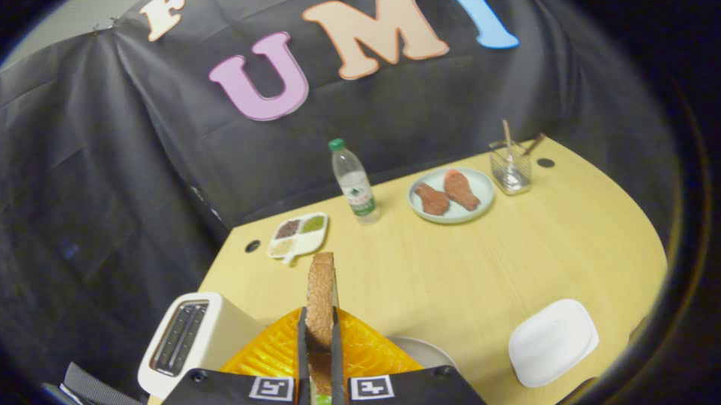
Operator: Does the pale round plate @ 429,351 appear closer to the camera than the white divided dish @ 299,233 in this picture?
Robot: yes
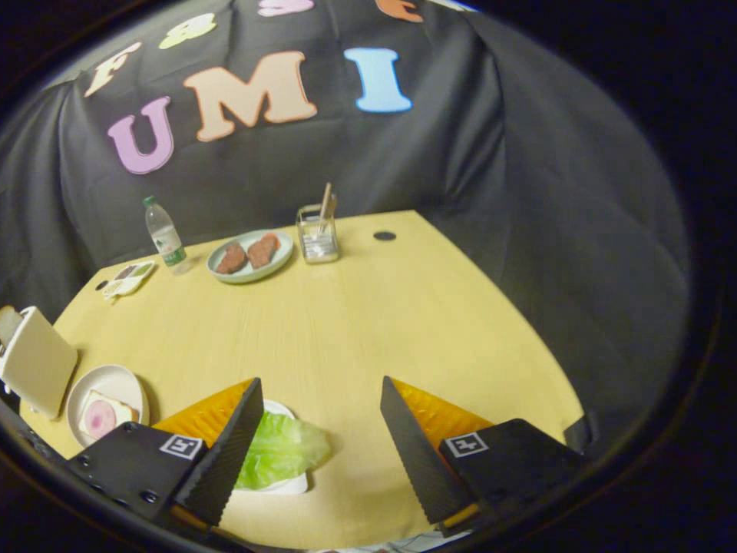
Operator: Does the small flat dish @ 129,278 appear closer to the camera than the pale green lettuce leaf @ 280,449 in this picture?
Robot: no
